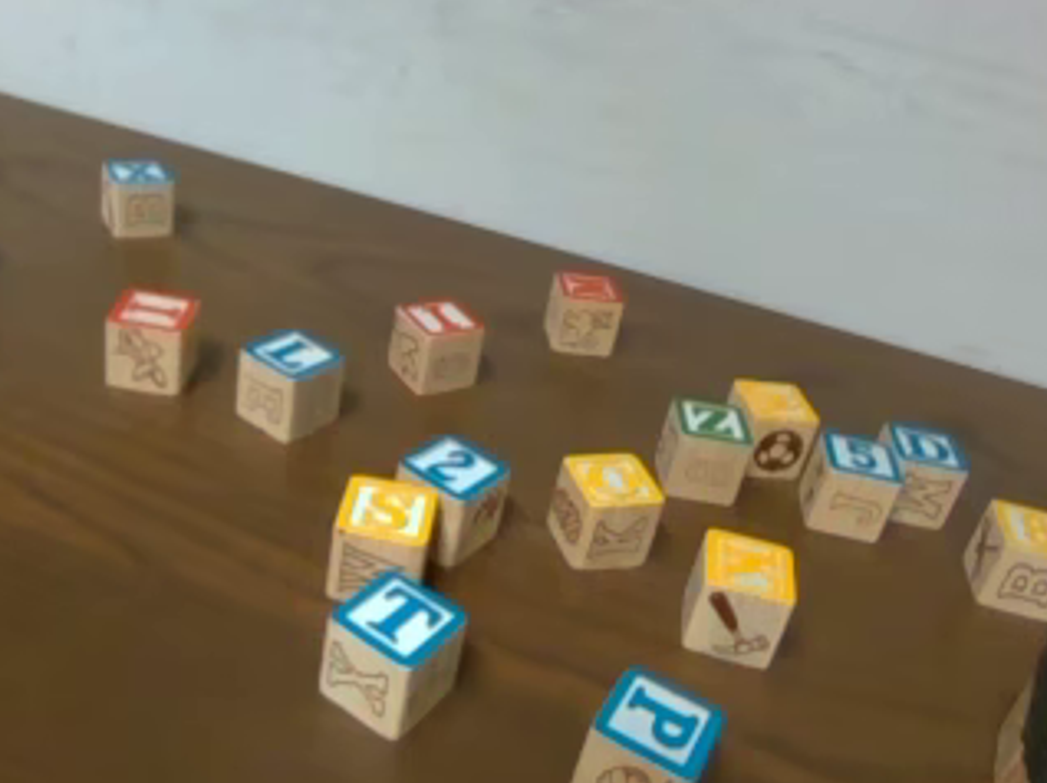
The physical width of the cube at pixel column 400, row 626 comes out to 4.1 cm.
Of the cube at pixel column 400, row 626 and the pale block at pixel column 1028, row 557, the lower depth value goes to the cube.
